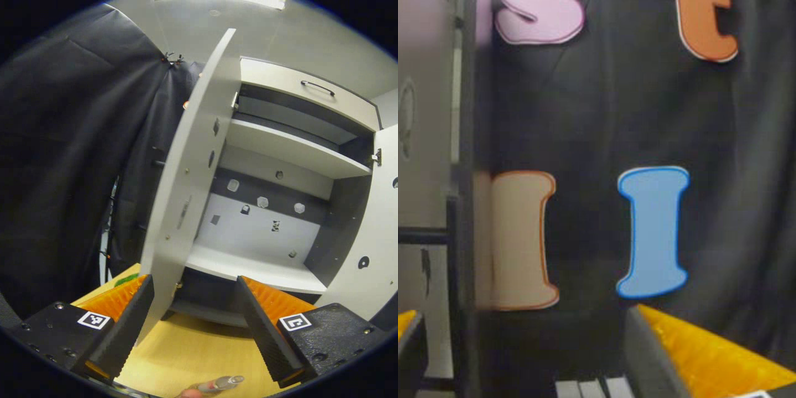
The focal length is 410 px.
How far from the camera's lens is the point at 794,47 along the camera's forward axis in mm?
838

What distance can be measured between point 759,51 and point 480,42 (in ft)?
2.291

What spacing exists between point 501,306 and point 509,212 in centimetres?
22.1

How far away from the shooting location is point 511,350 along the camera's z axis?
765mm

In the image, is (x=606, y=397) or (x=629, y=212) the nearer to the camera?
(x=606, y=397)

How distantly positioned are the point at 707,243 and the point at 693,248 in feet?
0.106

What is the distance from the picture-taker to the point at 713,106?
82.3 cm

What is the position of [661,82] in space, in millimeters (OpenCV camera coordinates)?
(144, -275, 801)

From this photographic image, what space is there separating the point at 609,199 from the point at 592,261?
5.63 inches

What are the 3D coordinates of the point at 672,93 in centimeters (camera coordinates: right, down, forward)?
(16.8, -24.8, 80.6)

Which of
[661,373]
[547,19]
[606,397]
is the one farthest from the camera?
[547,19]

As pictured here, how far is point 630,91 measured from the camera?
0.790 meters

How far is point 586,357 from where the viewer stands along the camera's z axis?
798mm

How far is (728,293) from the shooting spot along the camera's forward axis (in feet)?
2.703

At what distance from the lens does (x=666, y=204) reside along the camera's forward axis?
2.660ft

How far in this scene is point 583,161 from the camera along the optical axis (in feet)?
2.550

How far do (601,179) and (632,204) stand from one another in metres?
0.088

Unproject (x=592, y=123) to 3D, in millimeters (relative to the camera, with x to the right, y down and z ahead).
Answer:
(-8, -171, 778)

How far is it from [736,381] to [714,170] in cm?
76.6

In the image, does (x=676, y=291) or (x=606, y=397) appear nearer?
(x=606, y=397)

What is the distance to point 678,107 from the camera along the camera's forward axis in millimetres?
810

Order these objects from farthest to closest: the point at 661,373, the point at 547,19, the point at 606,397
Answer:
the point at 547,19, the point at 606,397, the point at 661,373

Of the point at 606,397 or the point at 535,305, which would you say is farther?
the point at 535,305
